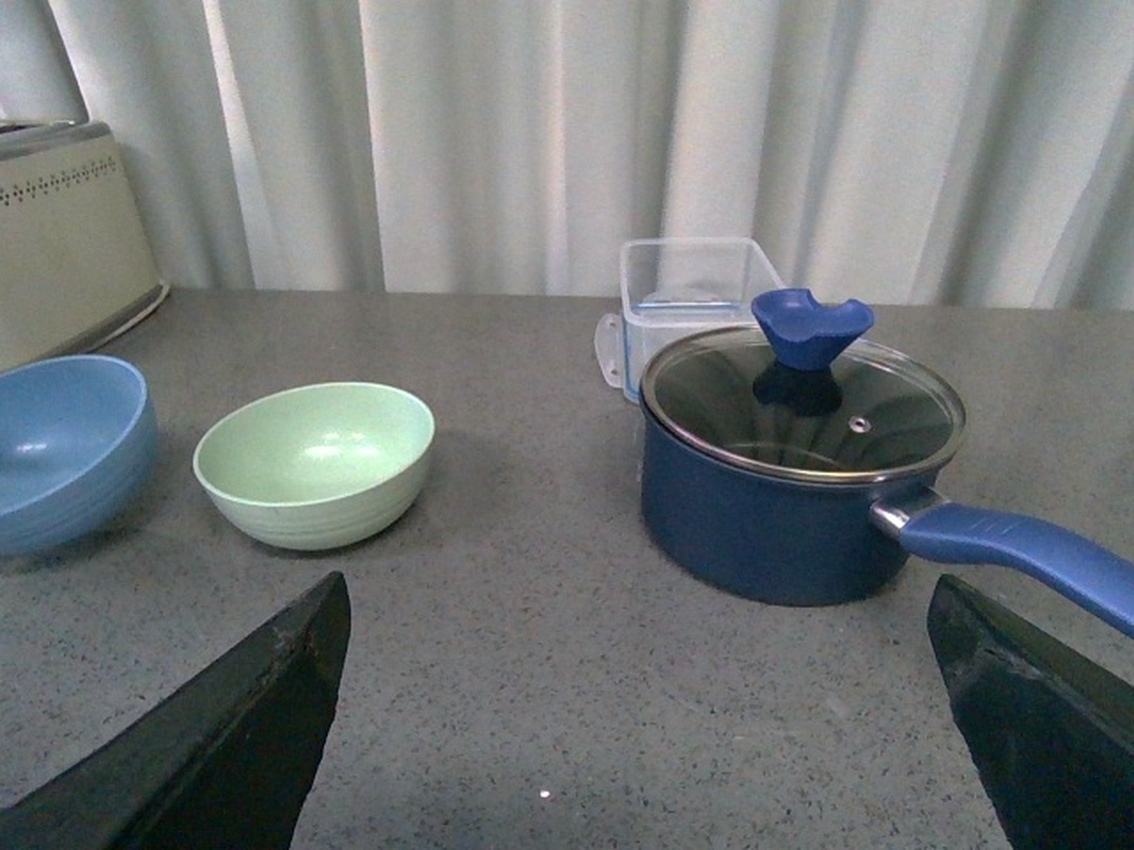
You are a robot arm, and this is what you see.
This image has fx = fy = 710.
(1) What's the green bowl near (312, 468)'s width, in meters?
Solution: ~0.124 meters
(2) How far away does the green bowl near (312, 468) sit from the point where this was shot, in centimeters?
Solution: ~45.9 centimeters
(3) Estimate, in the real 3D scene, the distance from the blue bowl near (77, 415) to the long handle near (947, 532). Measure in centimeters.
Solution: ~50.4 centimeters
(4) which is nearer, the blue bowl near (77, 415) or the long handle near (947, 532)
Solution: the long handle
